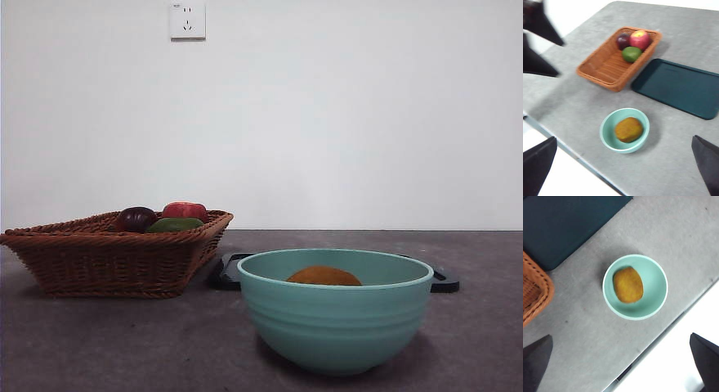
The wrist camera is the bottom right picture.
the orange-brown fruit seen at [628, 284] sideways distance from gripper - 1 cm to the right
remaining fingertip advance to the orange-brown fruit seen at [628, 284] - 23 cm
